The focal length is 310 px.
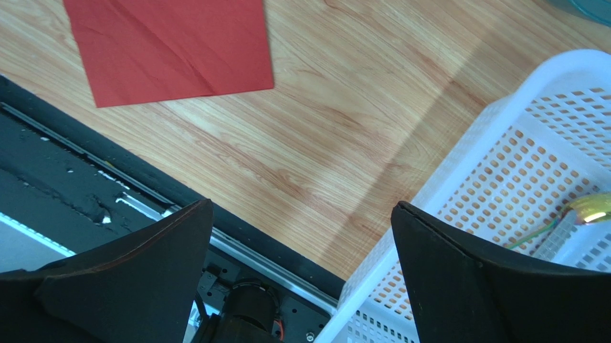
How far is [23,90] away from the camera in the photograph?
0.343 m

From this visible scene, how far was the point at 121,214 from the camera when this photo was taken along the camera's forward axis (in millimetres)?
370

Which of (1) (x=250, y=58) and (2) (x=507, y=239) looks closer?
(1) (x=250, y=58)

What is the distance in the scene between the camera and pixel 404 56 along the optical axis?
31.0 centimetres

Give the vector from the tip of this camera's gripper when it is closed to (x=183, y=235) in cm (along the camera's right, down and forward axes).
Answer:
(-4.4, 0.7, -3.5)

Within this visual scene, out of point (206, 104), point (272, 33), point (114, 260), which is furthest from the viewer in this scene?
point (206, 104)

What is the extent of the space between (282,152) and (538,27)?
0.282 meters

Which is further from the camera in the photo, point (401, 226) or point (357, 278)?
point (357, 278)

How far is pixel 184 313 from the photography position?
115mm

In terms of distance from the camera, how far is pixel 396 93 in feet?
1.050

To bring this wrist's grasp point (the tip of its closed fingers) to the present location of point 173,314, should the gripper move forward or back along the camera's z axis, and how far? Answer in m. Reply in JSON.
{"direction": "back", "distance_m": 0.043}

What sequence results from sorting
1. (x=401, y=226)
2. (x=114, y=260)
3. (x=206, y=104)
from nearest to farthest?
(x=114, y=260), (x=401, y=226), (x=206, y=104)

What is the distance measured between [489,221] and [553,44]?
0.192 metres

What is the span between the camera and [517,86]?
31.2cm

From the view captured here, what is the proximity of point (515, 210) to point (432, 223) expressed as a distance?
309 mm

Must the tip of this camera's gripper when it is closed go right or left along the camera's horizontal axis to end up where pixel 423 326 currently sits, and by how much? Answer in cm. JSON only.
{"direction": "right", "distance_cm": 4.4}

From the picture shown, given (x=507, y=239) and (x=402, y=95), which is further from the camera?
(x=507, y=239)

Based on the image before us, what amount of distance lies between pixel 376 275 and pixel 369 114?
0.539ft

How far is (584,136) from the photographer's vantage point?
0.942 ft

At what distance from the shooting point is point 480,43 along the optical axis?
0.303 metres

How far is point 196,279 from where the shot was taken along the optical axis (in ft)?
0.426

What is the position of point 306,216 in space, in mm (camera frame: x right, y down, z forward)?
(6, 55, 362)

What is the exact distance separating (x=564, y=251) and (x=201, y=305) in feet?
1.446

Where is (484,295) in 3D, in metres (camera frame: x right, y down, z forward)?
(0.043, 0.030, 0.072)

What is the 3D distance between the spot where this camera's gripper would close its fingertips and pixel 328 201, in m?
0.209

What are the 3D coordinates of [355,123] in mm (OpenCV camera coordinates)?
(58, -51, 330)

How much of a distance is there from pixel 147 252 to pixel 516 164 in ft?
1.213
